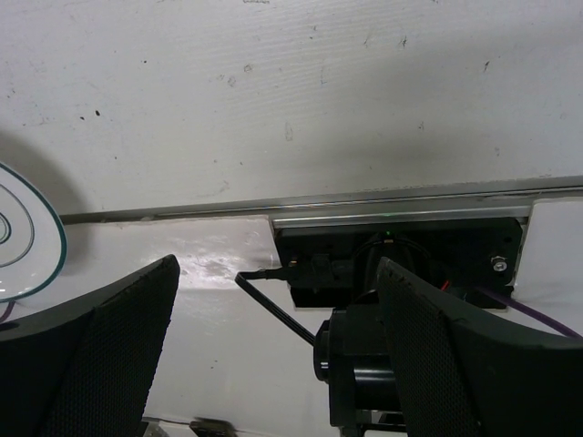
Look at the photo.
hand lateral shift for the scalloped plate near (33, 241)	left 0.252 m
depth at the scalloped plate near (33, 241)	0.352 m
